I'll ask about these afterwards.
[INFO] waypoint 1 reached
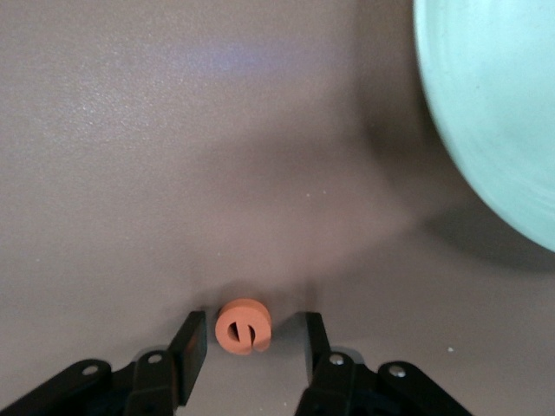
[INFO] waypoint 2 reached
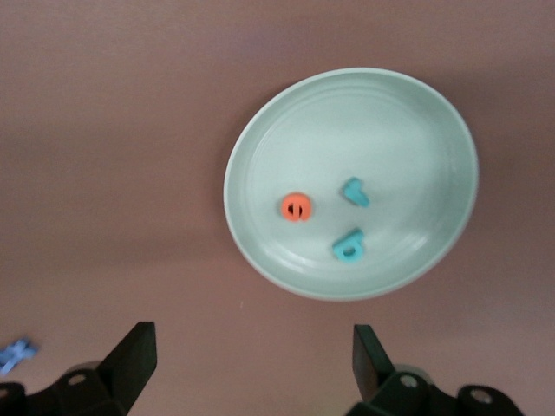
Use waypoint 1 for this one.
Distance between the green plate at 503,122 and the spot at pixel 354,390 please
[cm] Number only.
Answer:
11.6
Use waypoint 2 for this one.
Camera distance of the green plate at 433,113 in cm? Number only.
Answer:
24.3
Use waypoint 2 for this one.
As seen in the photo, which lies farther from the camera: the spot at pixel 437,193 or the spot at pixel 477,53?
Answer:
spot at pixel 437,193
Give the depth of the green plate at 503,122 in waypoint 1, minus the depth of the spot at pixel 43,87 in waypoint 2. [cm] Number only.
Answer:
-12.6
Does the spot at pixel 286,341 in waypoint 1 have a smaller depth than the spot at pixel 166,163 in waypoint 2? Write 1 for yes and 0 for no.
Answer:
1
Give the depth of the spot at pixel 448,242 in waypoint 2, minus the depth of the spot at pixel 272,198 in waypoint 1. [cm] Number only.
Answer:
13.8
